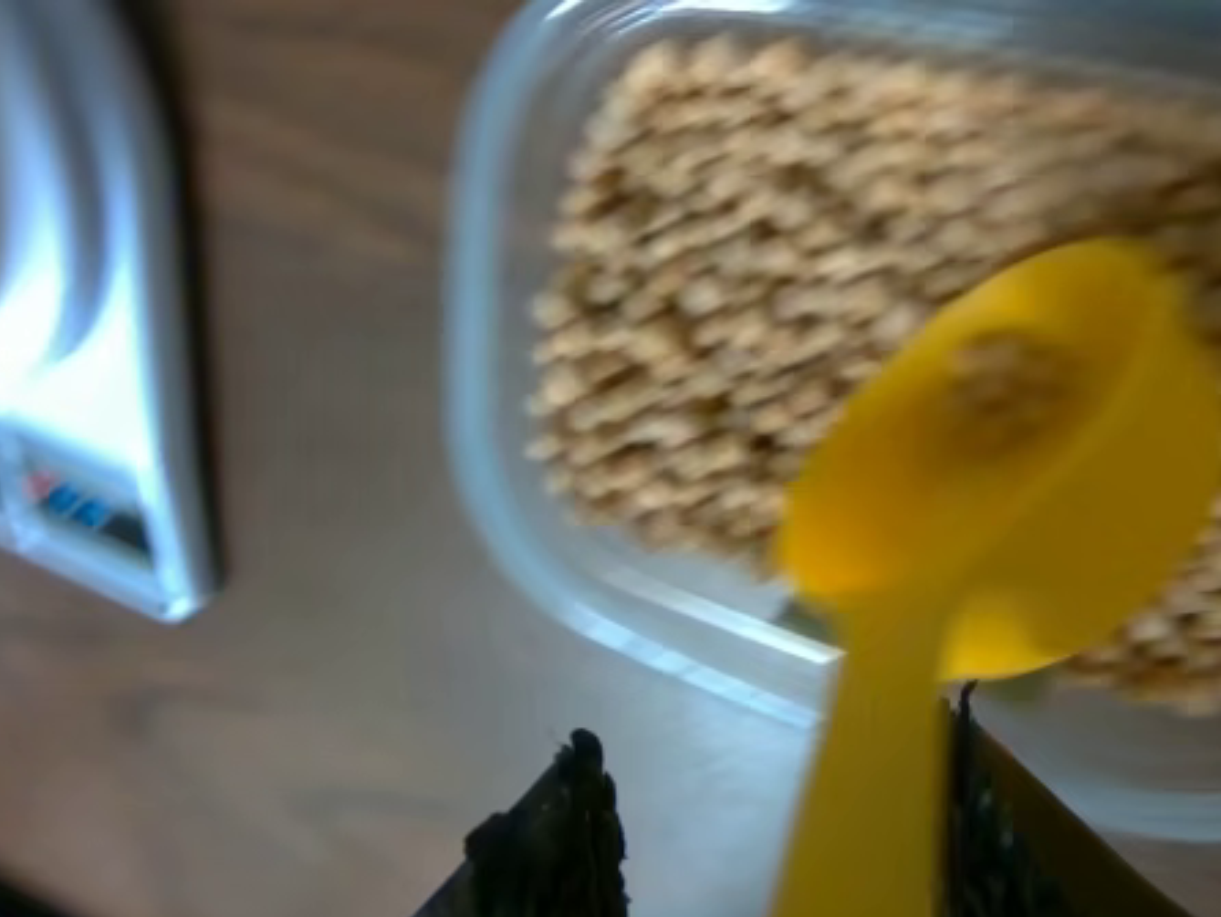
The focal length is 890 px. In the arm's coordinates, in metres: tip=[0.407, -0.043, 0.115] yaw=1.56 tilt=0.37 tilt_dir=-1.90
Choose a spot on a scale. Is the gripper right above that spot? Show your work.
Scale: at (34, 422)
Spot straight below the gripper: (931, 478)
Offset right in the picture ~ -0.291 m
Offset up in the picture ~ -0.007 m (as if seen from straight overhead; perspective puts the point's pixel above the landing spot)
Picture right, in the arm's axes = (cos(yaw), sin(yaw)) = (cos(1.56), sin(1.56)) = (0.011, 1.000)
Picture up, in the arm's axes = (-sin(yaw), cos(yaw)) = (-1.000, 0.011)
Move = offset right * picture right + offset up * picture up = -0.291 * (0.011, 1.000) + (-0.007) * (-1.000, 0.011) = (0.004, -0.291) m
Target = tip + move = (0.407, -0.043) + (0.004, -0.291) = (0.411, -0.334) m
Length of the move = sqrt(0.004**2 + (-0.291)**2) = 0.291 m
Lined up (within 0.02 m)? 0.291 >= 0.02, so no
